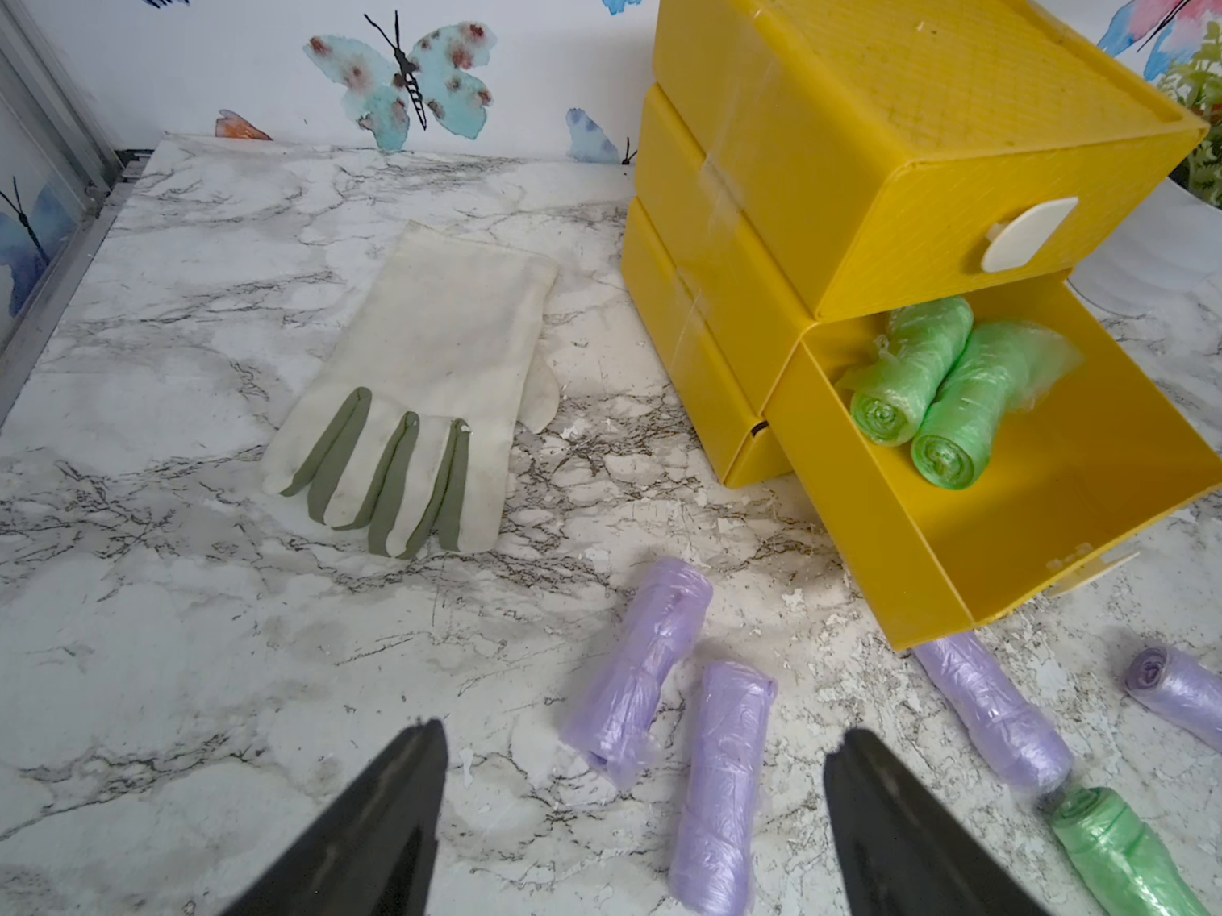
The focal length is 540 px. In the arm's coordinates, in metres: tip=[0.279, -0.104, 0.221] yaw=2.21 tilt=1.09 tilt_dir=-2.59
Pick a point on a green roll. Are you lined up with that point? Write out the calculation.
Green roll: at (927, 333)
Spot straight below the gripper: (561, 813)
Offset right in the picture: about 0.180 m
Offset up in the picture: about 0.207 m
Picture right, in the arm's axes = (cos(yaw), sin(yaw)) = (cos(2.21), sin(2.21)) = (-0.597, 0.803)
Picture up, in the arm's axes = (-sin(yaw), cos(yaw)) = (-0.803, -0.597)
Move = offset right * picture right + offset up * picture up = 0.180 * (-0.597, 0.803) + 0.207 * (-0.803, -0.597) = (-0.274, 0.021) m
New position = tip + move = (0.279, -0.104) + (-0.274, 0.021) = (0.005, -0.083) m
Distance to move = sqrt((-0.274)^2 + 0.021^2) = 0.275 m
Lined up (within 0.02 m)? 0.275 >= 0.02, so no
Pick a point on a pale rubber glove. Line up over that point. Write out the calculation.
Pale rubber glove: at (394, 434)
Spot straight below the gripper: (561, 813)
Offset right in the picture: about -0.121 m
Offset up in the picture: about 0.189 m
Picture right, in the arm's axes = (cos(yaw), sin(yaw)) = (cos(2.21), sin(2.21)) = (-0.597, 0.803)
Picture up, in the arm's axes = (-sin(yaw), cos(yaw)) = (-0.803, -0.597)
Move = offset right * picture right + offset up * picture up = -0.121 * (-0.597, 0.803) + 0.189 * (-0.803, -0.597) = (-0.080, -0.210) m
New position = tip + move = (0.279, -0.104) + (-0.080, -0.210) = (0.199, -0.314) m
Distance to move = sqrt((-0.080)^2 + (-0.210)^2) = 0.225 m
Already lined up (within 0.02 m)? 0.225 >= 0.02, so no
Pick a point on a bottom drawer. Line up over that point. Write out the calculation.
Bottom drawer: at (1099, 460)
Spot straight below the gripper: (561, 813)
Offset right in the picture: about 0.299 m
Offset up in the picture: about 0.162 m
Picture right, in the arm's axes = (cos(yaw), sin(yaw)) = (cos(2.21), sin(2.21)) = (-0.597, 0.803)
Picture up, in the arm's axes = (-sin(yaw), cos(yaw)) = (-0.803, -0.597)
Move = offset right * picture right + offset up * picture up = 0.299 * (-0.597, 0.803) + 0.162 * (-0.803, -0.597) = (-0.309, 0.143) m
New position = tip + move = (0.279, -0.104) + (-0.309, 0.143) = (-0.030, 0.039) m
Distance to move = sqrt((-0.309)^2 + 0.143^2) = 0.340 m
Already lined up (within 0.02 m)? 0.340 >= 0.02, so no
